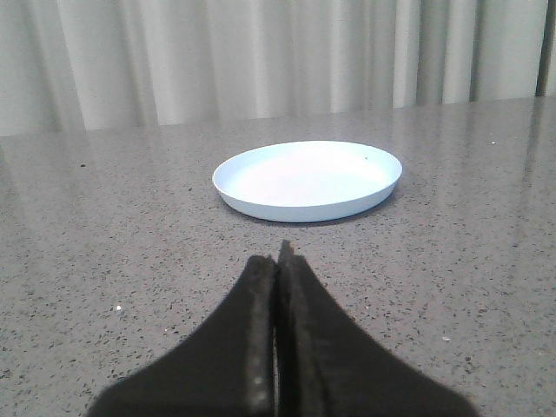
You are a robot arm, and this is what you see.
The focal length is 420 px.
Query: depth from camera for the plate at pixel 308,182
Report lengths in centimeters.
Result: 44.5cm.
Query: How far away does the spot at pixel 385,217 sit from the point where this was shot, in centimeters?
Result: 35.8cm.
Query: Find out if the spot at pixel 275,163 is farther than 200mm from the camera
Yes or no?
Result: Yes.
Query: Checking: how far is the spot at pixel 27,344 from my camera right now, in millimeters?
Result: 243mm.
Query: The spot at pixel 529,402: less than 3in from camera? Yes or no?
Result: No.
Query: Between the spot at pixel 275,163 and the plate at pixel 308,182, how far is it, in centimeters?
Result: 6.3cm.
